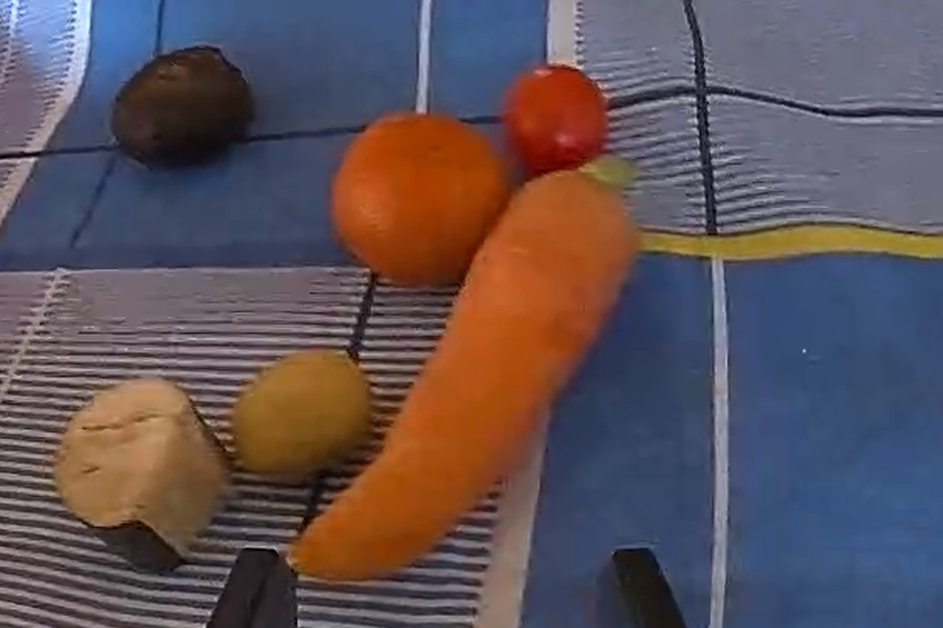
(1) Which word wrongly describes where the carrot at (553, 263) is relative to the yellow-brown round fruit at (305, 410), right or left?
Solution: left
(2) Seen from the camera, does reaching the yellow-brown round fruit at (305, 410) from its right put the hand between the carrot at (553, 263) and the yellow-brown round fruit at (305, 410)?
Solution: yes
